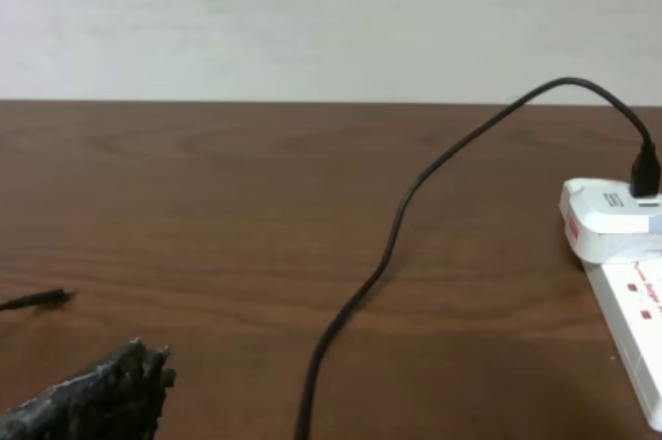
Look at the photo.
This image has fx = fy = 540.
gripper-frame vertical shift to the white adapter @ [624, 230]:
0.089 m down
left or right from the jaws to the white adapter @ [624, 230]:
right
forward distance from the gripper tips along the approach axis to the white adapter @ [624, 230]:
0.213 m
